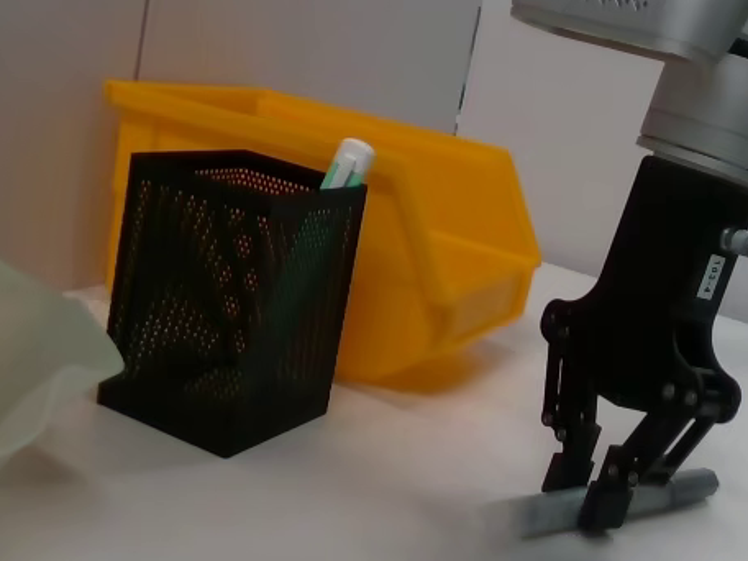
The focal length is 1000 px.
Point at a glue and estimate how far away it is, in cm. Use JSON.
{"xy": [350, 159], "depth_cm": 43.6}
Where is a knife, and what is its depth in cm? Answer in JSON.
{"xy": [681, 491], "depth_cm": 44.3}
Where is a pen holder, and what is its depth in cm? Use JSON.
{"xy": [230, 292], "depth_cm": 39.7}
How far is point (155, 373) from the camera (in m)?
0.41
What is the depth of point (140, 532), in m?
0.34
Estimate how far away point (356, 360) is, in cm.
50.8
